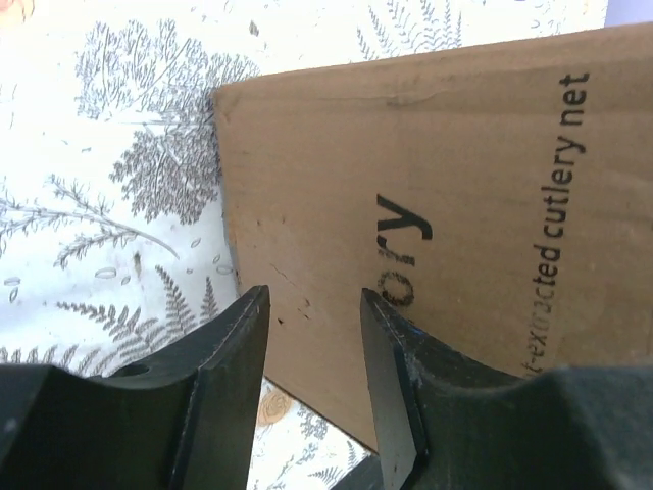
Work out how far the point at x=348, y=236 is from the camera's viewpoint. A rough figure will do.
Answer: 144 mm.
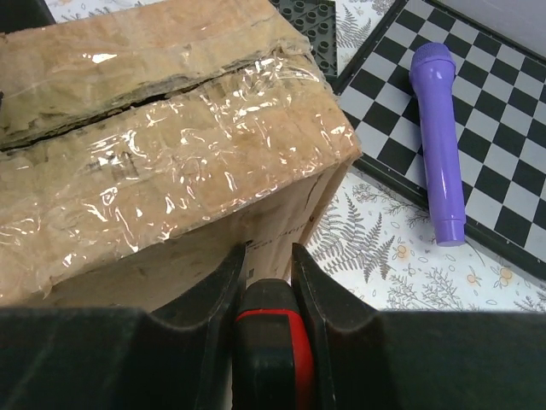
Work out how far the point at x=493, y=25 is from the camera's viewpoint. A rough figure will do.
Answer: 478 mm.
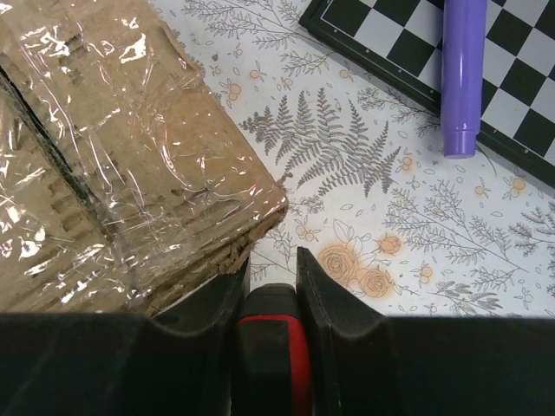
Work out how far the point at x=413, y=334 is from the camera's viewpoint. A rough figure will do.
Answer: 33 mm.
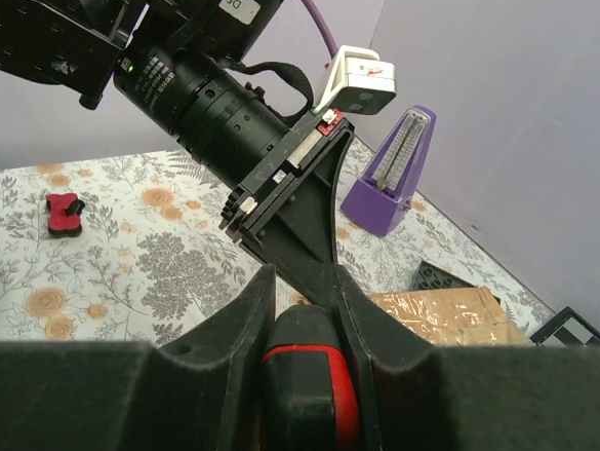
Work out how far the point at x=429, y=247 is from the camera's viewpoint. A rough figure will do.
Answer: 684 mm.
